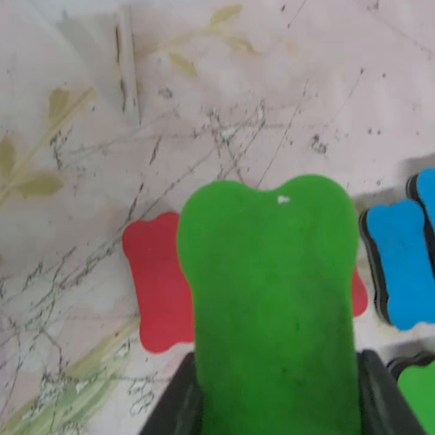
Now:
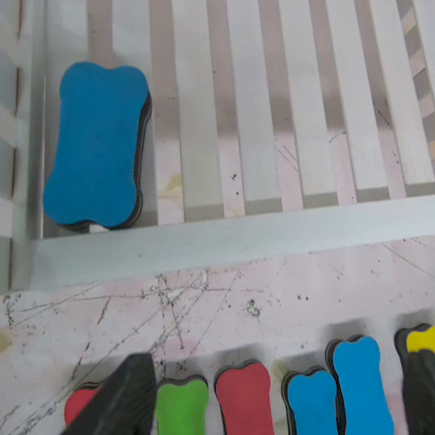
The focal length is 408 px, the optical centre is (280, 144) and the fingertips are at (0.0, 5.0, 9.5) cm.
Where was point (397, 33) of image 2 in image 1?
out of view
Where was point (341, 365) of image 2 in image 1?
[427, 192]
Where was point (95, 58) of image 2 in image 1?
out of view
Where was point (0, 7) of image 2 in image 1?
out of view
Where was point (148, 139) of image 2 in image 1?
out of view
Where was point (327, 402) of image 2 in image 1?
[415, 231]
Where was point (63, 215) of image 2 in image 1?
out of view
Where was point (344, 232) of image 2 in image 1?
out of view
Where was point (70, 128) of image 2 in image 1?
out of view
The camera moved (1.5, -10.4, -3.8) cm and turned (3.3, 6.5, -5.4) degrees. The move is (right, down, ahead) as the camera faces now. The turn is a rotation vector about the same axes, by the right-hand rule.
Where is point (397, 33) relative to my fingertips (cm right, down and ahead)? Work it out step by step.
Same point in image 1: out of view, so can't triangulate
Depth by eye ≈ 25.4 cm
Right of the camera ≈ 7.3 cm
Down from the camera ≈ -6.5 cm
Offset = (right, down, depth) − fingertips = (7.3, -6.5, 25.4) − (0.0, 5.0, 9.5) = (7.3, -11.5, 15.9) cm
Between the fingers? no
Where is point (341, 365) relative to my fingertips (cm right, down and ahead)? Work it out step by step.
Same point in image 1: (427, 192)
Lens distortion: small, but non-square pixels can throw off triangulation
Depth by eye ≈ 30.9 cm
Right of the camera ≈ 4.7 cm
Down from the camera ≈ 15.7 cm
Offset = (right, down, depth) − fingertips = (4.7, 15.7, 30.9) − (0.0, 5.0, 9.5) = (4.7, 10.7, 21.4) cm
Between the fingers? no
